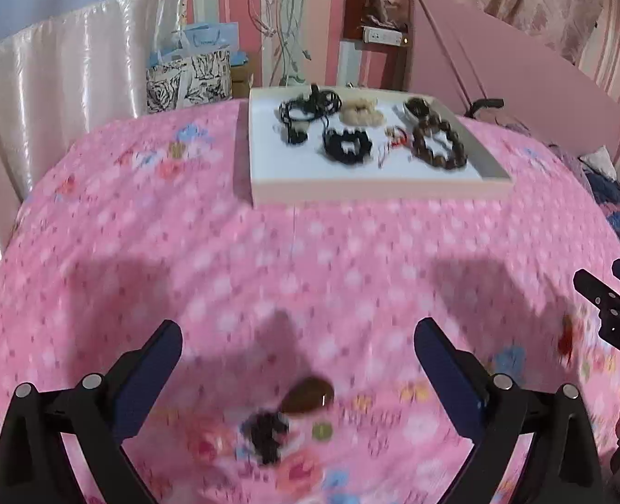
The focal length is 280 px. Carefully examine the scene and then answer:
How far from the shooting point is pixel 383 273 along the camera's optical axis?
0.233 m

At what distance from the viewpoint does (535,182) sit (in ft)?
1.129

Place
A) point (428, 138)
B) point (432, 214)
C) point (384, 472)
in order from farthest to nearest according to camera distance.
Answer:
1. point (428, 138)
2. point (432, 214)
3. point (384, 472)

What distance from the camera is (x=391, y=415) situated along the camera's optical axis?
16.2 centimetres

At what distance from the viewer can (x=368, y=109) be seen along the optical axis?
38.8cm

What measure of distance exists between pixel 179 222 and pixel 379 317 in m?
0.194

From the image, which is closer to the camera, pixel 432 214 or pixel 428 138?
pixel 432 214

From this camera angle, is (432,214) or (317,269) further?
(432,214)

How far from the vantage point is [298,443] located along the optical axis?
14.9cm

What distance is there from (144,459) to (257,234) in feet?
0.673

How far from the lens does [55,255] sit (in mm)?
199

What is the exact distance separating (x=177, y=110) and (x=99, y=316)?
14.21 inches

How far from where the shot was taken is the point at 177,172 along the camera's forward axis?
0.944ft

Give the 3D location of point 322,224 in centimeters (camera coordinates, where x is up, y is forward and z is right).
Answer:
(2.6, 26.2, 1.2)

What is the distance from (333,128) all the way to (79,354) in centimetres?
39.1

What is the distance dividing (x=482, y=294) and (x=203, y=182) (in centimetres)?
30.0

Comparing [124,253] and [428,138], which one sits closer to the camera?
[124,253]

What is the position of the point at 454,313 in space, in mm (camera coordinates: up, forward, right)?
(-52, 213, 120)

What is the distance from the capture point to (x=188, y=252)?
9.01 inches

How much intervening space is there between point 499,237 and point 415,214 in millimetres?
110

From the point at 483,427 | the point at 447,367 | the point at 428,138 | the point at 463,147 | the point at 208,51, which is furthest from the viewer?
the point at 208,51

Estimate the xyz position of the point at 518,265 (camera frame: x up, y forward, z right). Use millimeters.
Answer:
(-17, 249, 226)

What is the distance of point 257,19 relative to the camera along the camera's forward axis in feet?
2.388
